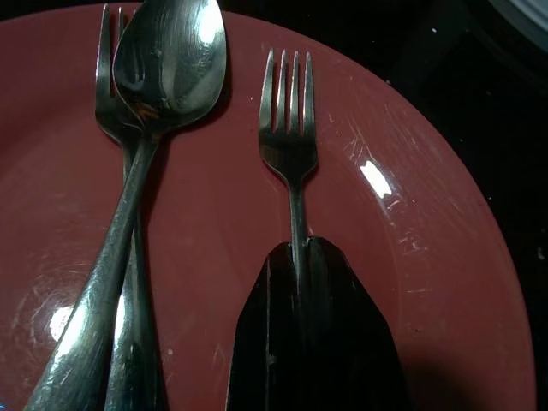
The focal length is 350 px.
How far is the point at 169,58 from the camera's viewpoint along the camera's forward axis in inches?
4.66

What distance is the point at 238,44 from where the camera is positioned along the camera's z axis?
0.127 metres

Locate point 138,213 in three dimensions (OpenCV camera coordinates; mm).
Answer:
(-40, 4, 99)

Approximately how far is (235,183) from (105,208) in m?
0.041

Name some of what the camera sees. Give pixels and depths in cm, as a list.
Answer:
- tines [282, 96]: 12.6 cm

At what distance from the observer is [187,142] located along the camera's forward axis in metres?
0.118

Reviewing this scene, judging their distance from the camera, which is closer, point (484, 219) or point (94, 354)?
point (94, 354)

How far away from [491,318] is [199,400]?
0.277 ft

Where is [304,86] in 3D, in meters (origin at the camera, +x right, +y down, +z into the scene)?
(0.011, -0.043, 0.129)

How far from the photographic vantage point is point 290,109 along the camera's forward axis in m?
0.124

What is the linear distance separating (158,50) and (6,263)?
80mm

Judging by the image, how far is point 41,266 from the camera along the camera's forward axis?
9.3cm

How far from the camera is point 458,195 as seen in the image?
0.115 meters

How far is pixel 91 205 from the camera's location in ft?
0.335

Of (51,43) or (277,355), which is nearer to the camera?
(277,355)

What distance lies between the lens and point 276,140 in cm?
12.0

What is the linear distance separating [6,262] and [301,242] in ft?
0.266
